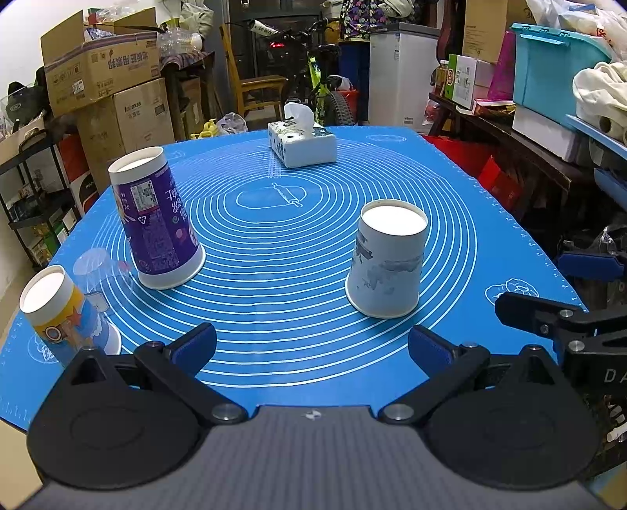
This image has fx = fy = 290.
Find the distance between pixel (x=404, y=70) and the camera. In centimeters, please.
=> 124.9
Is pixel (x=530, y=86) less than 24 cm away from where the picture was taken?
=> no
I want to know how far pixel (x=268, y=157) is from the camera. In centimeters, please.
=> 51.1
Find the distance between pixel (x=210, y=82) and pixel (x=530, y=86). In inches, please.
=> 74.0
